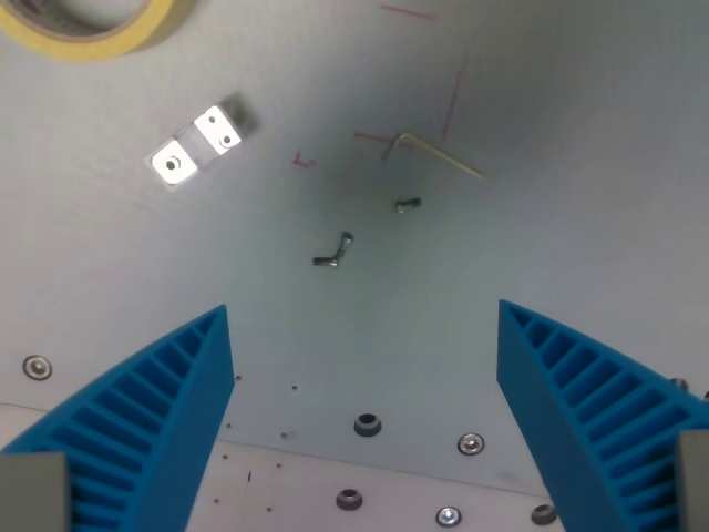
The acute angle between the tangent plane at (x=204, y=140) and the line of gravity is 76°.
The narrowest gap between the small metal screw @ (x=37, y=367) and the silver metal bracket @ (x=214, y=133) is 152 millimetres.
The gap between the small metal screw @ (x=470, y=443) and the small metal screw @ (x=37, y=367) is 264 millimetres.
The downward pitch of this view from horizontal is 69°.
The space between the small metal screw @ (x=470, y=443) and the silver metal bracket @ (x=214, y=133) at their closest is 238 millimetres.
